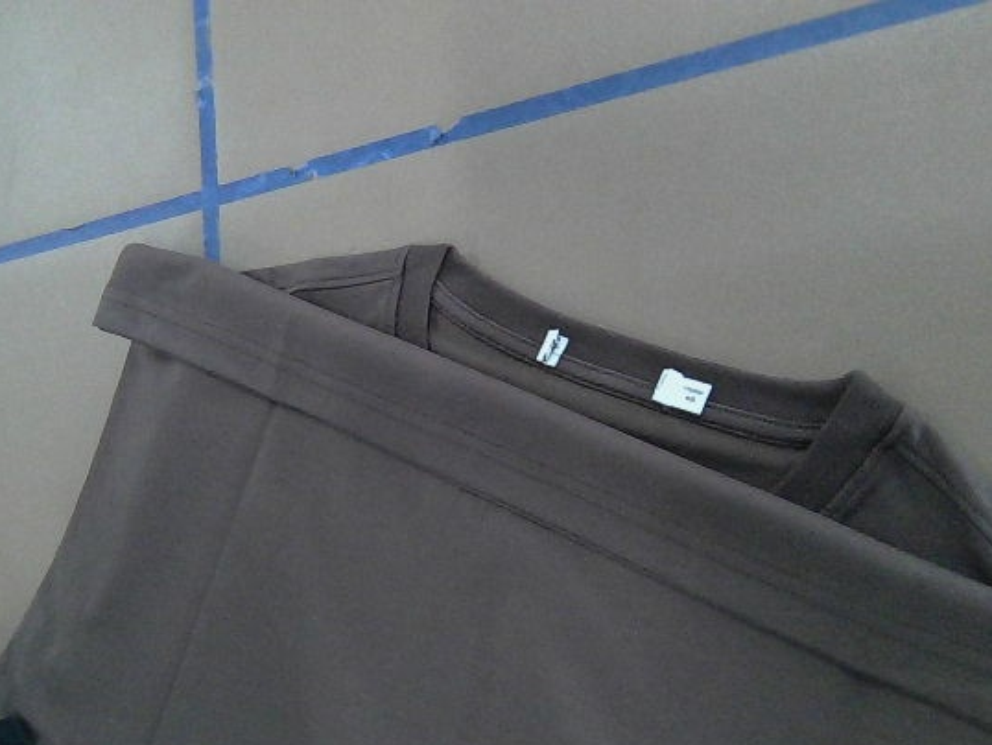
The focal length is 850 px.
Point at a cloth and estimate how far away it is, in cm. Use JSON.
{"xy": [377, 616], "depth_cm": 36.5}
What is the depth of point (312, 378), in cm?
38.6
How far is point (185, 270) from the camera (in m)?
0.423
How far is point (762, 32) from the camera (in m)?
0.316
